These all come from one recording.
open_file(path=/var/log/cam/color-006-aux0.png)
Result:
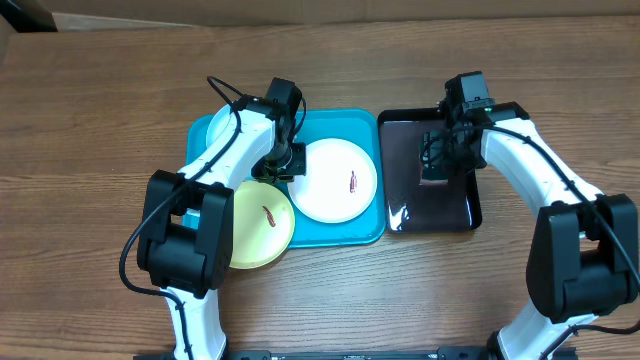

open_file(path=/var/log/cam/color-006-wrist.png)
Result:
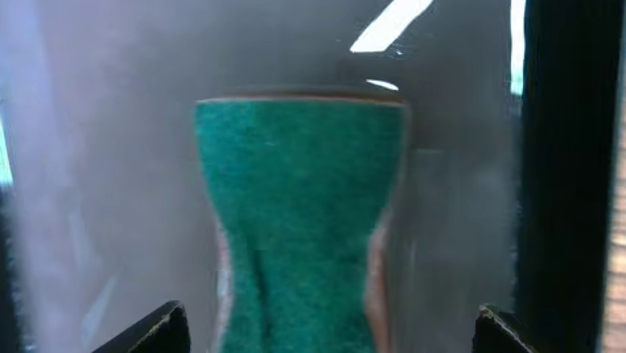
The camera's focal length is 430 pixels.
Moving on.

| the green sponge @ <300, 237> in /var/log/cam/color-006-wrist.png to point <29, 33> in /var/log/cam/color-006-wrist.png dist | 109 millimeters |
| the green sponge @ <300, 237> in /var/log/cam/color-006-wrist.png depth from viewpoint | 112 millimeters |
